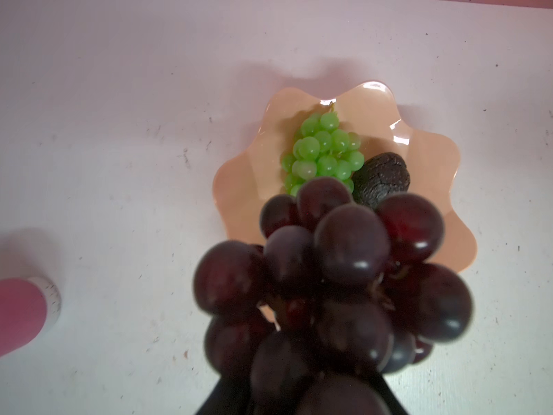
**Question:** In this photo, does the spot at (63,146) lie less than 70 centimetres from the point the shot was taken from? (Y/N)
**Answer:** Y

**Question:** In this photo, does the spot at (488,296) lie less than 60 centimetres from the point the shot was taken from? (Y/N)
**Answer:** Y

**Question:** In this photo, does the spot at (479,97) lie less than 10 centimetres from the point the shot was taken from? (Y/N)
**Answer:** N

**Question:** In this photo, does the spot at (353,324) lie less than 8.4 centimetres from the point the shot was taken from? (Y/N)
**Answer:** Y

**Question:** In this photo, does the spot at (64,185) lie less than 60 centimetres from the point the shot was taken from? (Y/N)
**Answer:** Y

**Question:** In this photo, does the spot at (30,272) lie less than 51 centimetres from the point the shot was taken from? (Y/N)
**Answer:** Y

